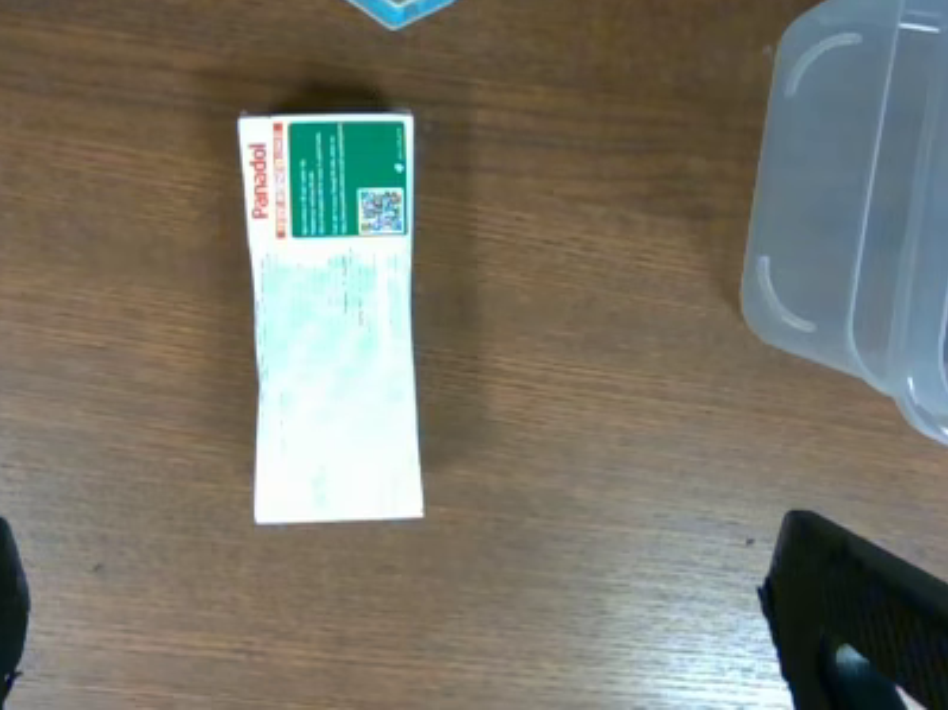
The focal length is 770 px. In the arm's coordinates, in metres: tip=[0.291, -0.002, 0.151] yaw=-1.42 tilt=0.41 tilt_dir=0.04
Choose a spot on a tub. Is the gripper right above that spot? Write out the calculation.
Tub: pixel (944, 176)
Going straight down, the gripper lands at: (379, 379)
Error right in the image ≈ 0.122 m
Error up in the image ≈ 0.056 m
Image right, in the arm's axes = (cos(yaw), sin(yaw)) = (cos(-1.42), sin(-1.42)) = (0.150, -0.989)
Image up, in the arm's axes = (-sin(yaw), cos(yaw)) = (0.989, 0.150)
Move = error right × image right + error up × image up = 0.122 × (0.150, -0.989) + 0.056 × (0.989, 0.150) = (0.074, -0.112) m
New position = tip + move = (0.291, -0.002) + (0.074, -0.112) = (0.365, -0.114) m
Distance to move = √(0.074² + (-0.112)²) = 0.134 m
Lined up (within 0.02 m)? 0.134 ≥ 0.02, so no
